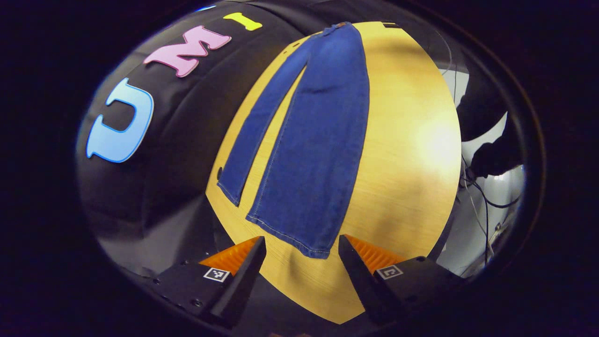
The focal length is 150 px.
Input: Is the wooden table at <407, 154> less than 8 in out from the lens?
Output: Yes
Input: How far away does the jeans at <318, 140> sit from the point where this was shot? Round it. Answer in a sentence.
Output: It's roughly 9 in from the lens.
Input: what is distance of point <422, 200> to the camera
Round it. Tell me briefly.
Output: Looks like 5 in.
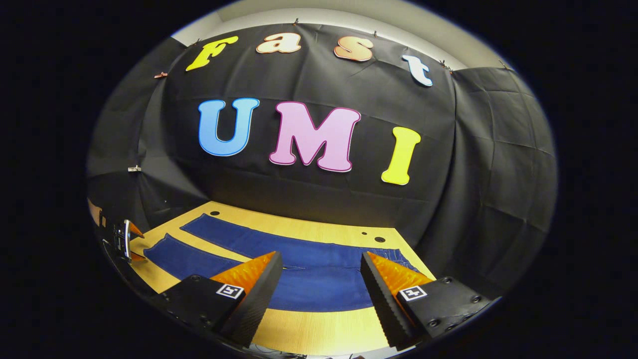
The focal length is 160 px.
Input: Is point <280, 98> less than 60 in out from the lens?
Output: Yes
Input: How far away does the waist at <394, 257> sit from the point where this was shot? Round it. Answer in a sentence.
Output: It's roughly 23 in from the lens.
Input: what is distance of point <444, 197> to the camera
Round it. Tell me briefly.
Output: Looks like 33 in.
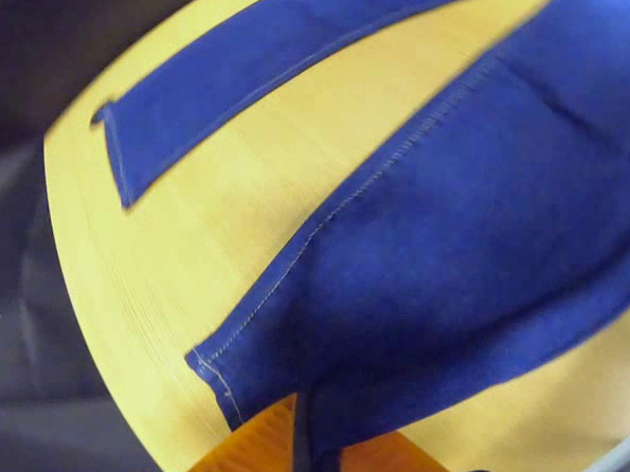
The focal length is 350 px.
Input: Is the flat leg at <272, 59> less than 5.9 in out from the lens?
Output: No
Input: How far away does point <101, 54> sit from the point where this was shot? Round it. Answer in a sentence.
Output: It's roughly 13 in from the lens.
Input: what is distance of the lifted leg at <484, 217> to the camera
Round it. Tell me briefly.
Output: Looks like 6 in.
